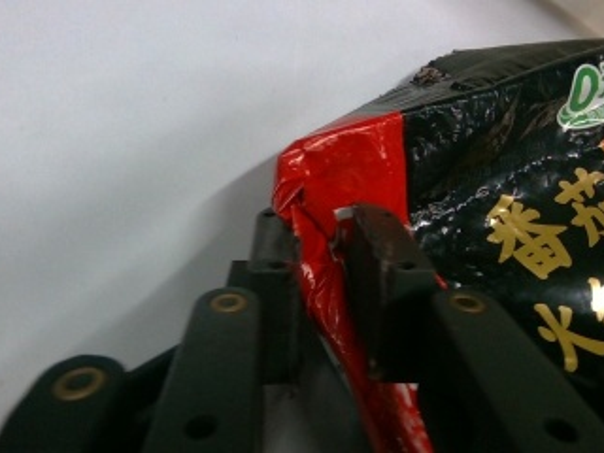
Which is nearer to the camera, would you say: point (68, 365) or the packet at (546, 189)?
Closer: point (68, 365)
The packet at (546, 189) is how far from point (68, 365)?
The distance is about 122 millimetres.
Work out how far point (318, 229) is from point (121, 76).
Roughly 82 millimetres in a straight line.
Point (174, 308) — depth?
Close to 101 millimetres.
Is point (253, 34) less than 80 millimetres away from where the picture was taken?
No
